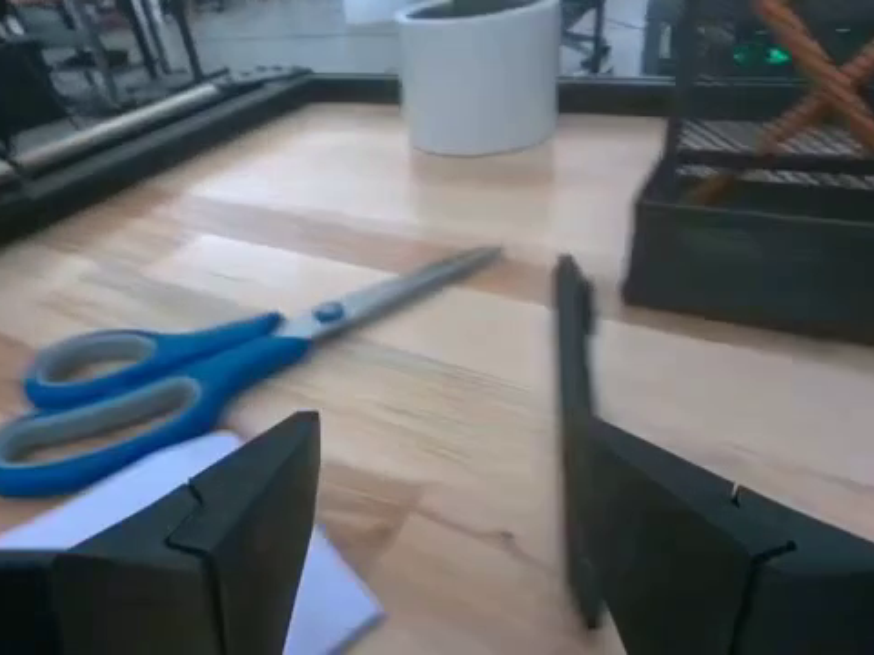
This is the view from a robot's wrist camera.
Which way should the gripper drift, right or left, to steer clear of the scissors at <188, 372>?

Right

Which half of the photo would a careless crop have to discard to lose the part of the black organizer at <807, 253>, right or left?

Right

